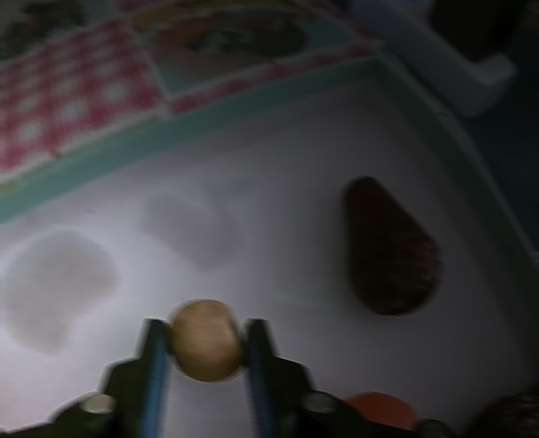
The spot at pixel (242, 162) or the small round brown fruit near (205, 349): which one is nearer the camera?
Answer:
The small round brown fruit near (205, 349).
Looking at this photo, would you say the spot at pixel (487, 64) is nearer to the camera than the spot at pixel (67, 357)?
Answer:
Nope.
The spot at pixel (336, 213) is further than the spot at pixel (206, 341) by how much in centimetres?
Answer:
5.7 cm.
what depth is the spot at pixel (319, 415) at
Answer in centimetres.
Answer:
7.2 cm.
